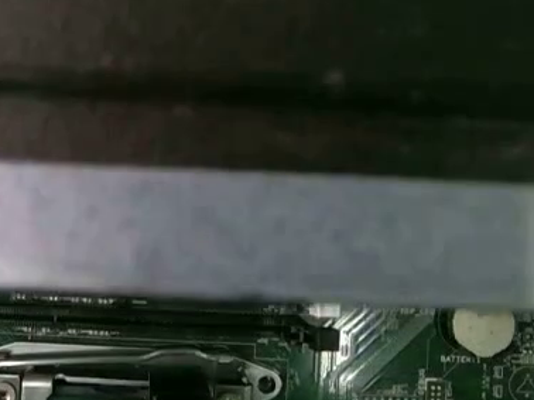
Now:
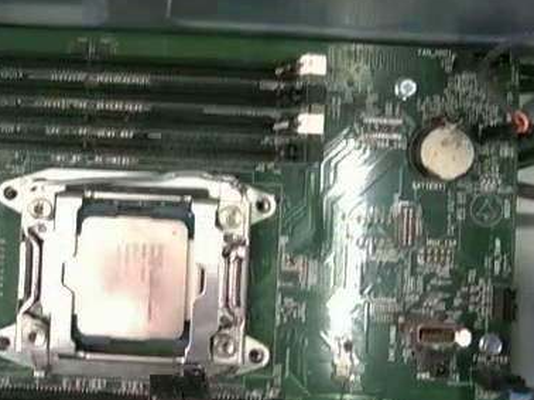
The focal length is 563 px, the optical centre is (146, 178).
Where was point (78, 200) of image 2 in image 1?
[48, 384]
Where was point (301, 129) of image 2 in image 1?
[314, 311]
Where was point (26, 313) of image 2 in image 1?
out of view
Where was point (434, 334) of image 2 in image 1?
out of view
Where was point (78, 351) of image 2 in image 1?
out of view
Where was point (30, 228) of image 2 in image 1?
out of view
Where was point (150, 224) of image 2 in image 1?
out of view
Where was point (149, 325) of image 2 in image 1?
out of view
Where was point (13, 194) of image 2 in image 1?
out of view
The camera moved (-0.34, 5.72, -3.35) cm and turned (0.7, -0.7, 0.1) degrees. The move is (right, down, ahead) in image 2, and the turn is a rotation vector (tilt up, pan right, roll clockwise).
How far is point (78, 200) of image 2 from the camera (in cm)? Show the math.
In image 1: (48, 384)
Lens distortion: small
Corrected for the turn = (48, 384) rotated by (-0.7, 0.7, -0.1) degrees = (55, 392)
Shift in y = 392 − 200 = 192 px
Pixels from centre = 392 − 178 = 214 px
Depth = (focal length × move down − pixels from centre × move ahead) ÷ shift = (563 × 5.72 − 214 × (-3.35)) ÷ 192 = (3220.36 − (-716.9)) ÷ 192 = 3937.26 ÷ 192 = 20.5 cm
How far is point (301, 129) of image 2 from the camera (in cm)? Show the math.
In image 1: (314, 311)
Lens distortion: small
Corrected for the turn = (314, 311) rotated by (-0.7, 0.7, -0.1) degrees = (322, 318)
Shift in y = 318 − 129 = 189 px
Pixels from centre = 318 − 178 = 140 px
Depth = (focal length × move down − pixels from centre × move ahead) ÷ shift = (563 × 5.72 − 140 × (-3.35)) ÷ 189 = (3220.36 − (-469)) ÷ 189 = 3689.36 ÷ 189 = 19.5 cm
